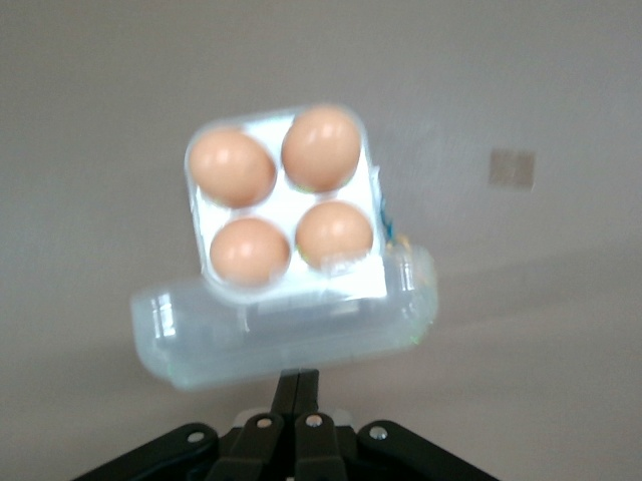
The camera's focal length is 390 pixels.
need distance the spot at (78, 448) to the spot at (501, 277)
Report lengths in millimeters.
About 288 mm.
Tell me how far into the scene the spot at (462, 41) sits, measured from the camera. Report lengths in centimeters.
Somewhere near 25.1 cm.
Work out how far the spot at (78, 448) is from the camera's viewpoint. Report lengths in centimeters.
The depth is 24.1 cm.
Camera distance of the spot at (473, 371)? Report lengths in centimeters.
That's 24.7 cm.
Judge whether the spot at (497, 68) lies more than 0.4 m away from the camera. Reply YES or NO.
NO
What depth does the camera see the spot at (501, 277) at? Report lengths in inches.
It's roughly 9.8 in from the lens.
